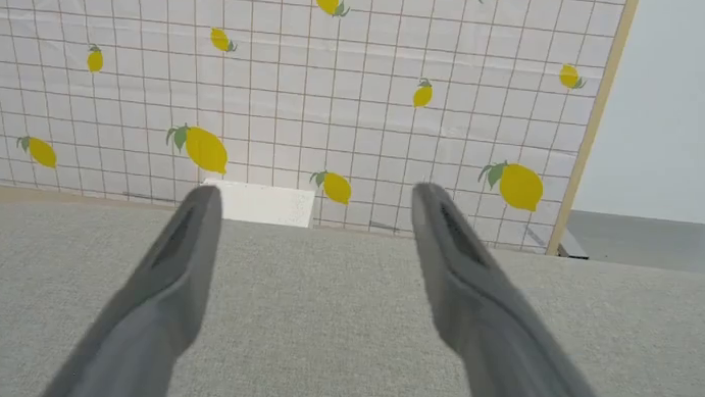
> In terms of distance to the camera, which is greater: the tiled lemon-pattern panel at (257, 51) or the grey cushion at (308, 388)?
tiled lemon-pattern panel
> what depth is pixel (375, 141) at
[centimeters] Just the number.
90
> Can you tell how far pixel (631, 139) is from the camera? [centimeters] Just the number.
107
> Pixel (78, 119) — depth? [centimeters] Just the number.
88
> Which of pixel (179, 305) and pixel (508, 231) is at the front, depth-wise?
pixel (179, 305)
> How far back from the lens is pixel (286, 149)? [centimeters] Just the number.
91
